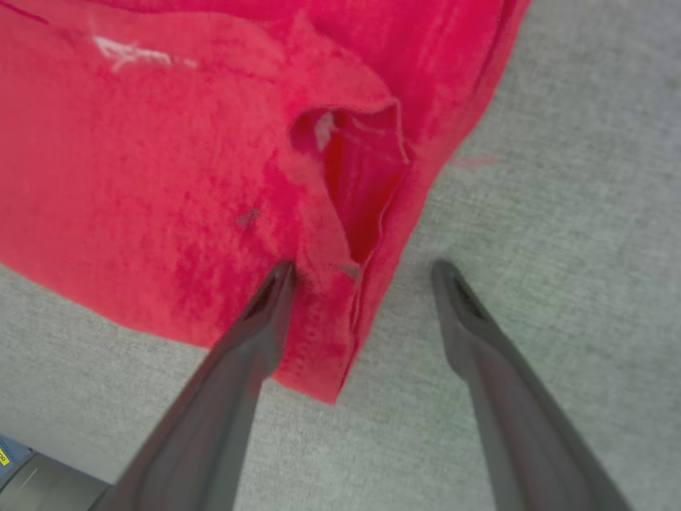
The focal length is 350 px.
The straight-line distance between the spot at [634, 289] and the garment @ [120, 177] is 14.5 cm.
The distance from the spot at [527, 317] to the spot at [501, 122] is 5.3 cm.
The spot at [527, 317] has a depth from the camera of 9.4 cm.
